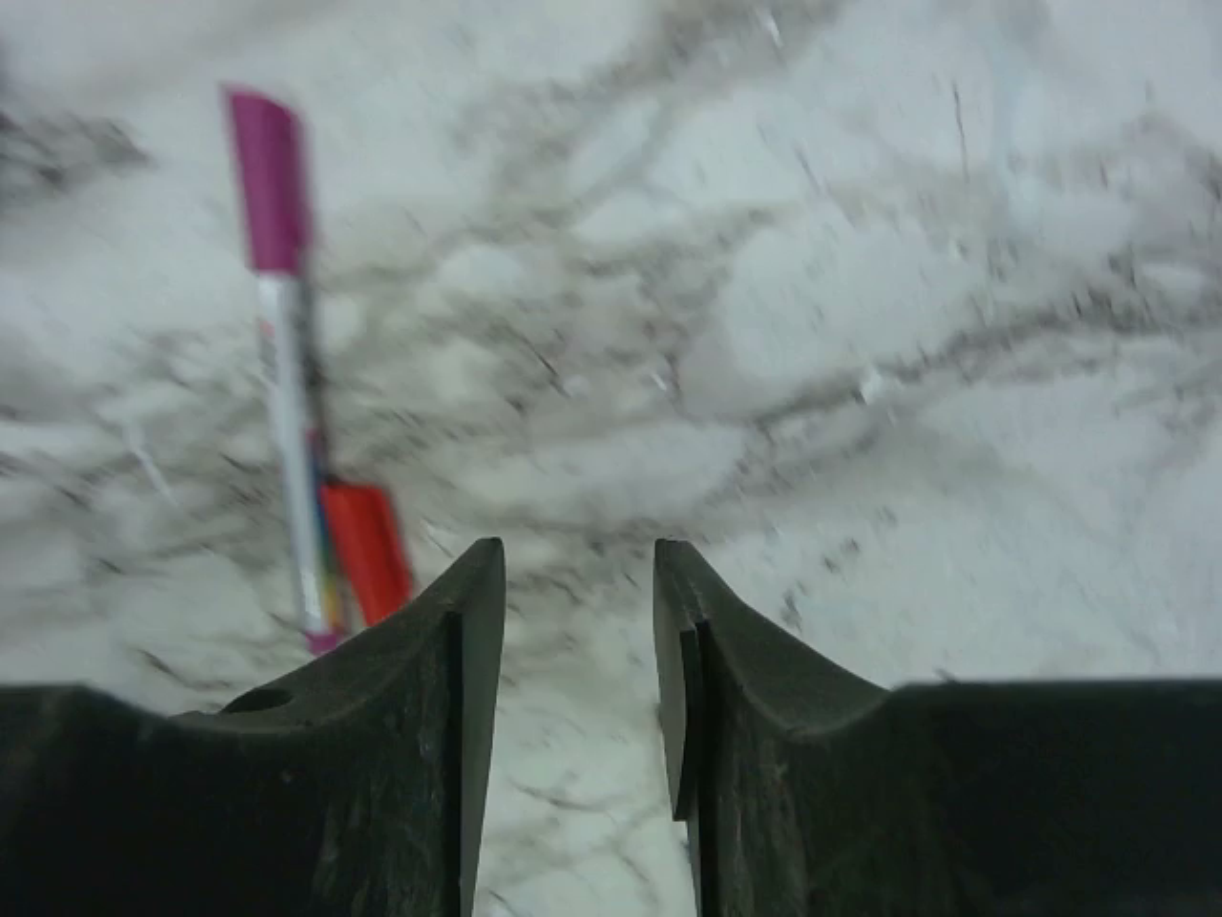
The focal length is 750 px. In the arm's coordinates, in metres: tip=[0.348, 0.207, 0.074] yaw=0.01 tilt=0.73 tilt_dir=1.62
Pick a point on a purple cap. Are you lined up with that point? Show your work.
Purple cap: at (264, 125)
Spot straight below the gripper: (593, 499)
Offset right in the picture ≈ -0.074 m
Offset up in the picture ≈ 0.092 m
Picture right, in the arm's axes = (cos(yaw), sin(yaw)) = (cos(0.01), sin(0.01)) = (1.000, 0.010)
Picture up, in the arm's axes = (-sin(yaw), cos(yaw)) = (-0.010, 1.000)
Move = offset right × picture right + offset up × picture up = -0.074 × (1.000, 0.010) + 0.092 × (-0.010, 1.000) = (-0.075, 0.091) m
Target = tip + move = (0.348, 0.207) + (-0.075, 0.091) = (0.273, 0.298) m
Length of the move = √((-0.075)² + 0.091²) = 0.118 m
Lined up (within 0.02 m)? 0.118 ≥ 0.02, so no
